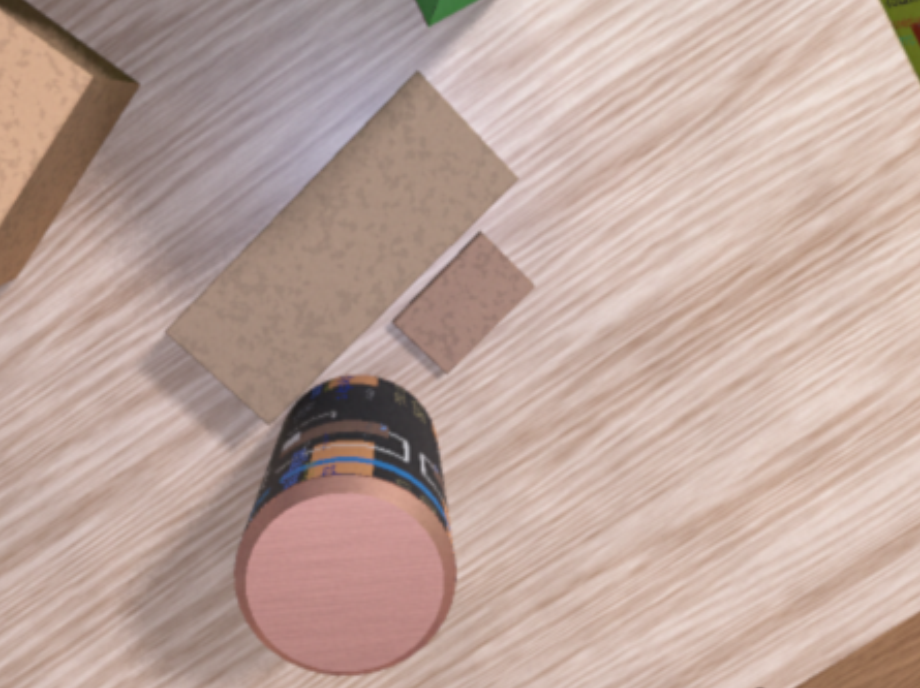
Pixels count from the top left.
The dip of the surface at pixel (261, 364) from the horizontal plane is 0 deg.
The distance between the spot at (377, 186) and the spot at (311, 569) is 135 millimeters.
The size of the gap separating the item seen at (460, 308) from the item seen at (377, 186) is 8 millimeters.
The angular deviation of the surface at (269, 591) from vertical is 90 deg.
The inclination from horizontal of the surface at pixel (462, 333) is 0 deg.
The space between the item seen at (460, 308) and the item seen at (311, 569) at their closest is 16 millimeters.
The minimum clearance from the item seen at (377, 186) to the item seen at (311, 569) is 5 millimeters.
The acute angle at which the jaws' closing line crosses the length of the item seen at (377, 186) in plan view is 44 deg.
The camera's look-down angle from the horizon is 76 deg.
